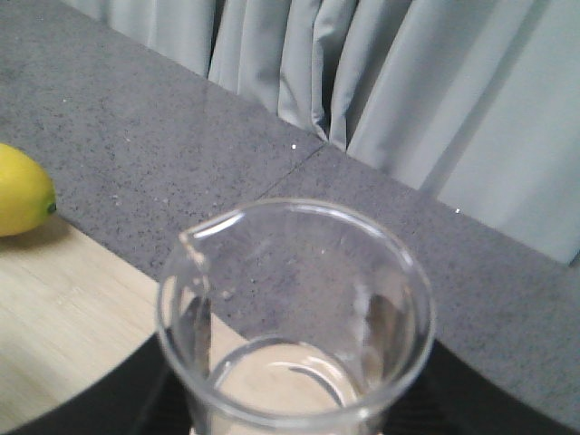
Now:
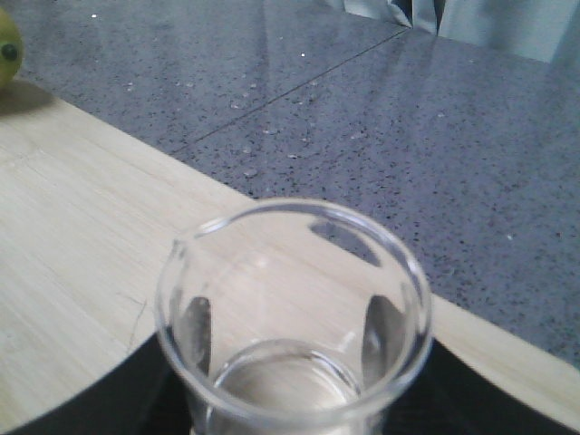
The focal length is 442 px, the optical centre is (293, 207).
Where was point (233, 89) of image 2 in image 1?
[199, 206]
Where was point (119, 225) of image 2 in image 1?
hidden
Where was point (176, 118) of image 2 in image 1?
[160, 238]
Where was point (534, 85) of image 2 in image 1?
[407, 216]
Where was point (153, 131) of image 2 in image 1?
[145, 253]
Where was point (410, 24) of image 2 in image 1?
[327, 140]
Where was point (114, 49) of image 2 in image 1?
[93, 150]
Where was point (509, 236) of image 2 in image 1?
hidden
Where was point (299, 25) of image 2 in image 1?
[243, 131]
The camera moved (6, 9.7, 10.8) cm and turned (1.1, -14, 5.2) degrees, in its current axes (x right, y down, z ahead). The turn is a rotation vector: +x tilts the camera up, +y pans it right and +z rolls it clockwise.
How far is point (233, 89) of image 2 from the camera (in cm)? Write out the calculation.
Same point in image 1: (199, 206)
Lens distortion: small
With the camera's turn undone = (199, 206) rotated by (-1.1, 14, -5.2) degrees = (309, 218)
Disparity in y = 218 - 89 = 129 px
Pixels from centre = 218 - 207 = 11 px
Depth = (focal length * move down - pixels from centre * move ahead) / disparity = (442 * 9.7 - 11 * 10.8) / 129 = (4287.4 - 118.8) / 129 = 4168.6 / 129 = 32.3 cm
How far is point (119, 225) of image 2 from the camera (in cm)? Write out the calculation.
Same point in image 1: hidden, so can't triangulate
Estimated depth ≈ 17.9 cm
